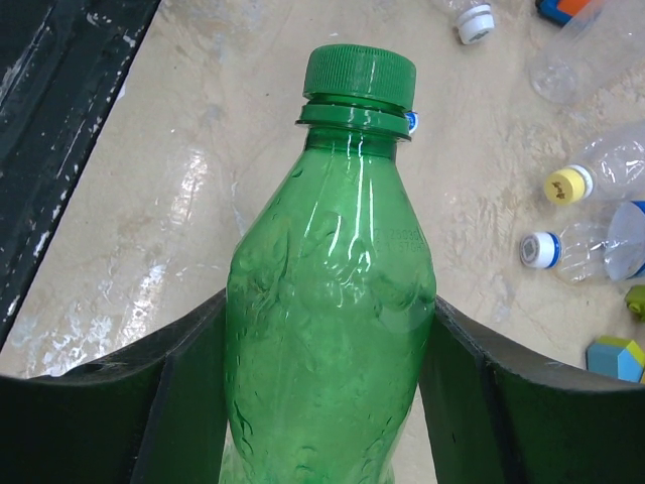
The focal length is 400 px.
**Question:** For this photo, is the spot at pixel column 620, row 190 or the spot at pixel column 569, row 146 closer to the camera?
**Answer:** It looks like the spot at pixel column 620, row 190 is nearer.

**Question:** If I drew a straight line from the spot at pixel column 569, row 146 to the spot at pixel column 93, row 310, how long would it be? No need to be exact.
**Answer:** Around 44 cm.

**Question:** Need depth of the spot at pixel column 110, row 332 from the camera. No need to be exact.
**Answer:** Its depth is about 27 cm.

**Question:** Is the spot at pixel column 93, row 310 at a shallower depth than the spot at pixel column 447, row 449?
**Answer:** no

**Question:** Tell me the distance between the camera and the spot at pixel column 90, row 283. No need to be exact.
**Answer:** It's roughly 27 cm from the lens.

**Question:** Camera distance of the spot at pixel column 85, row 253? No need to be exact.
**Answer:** Depth: 27 cm.

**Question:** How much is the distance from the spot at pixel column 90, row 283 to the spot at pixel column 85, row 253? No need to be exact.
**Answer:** I get 2 cm.

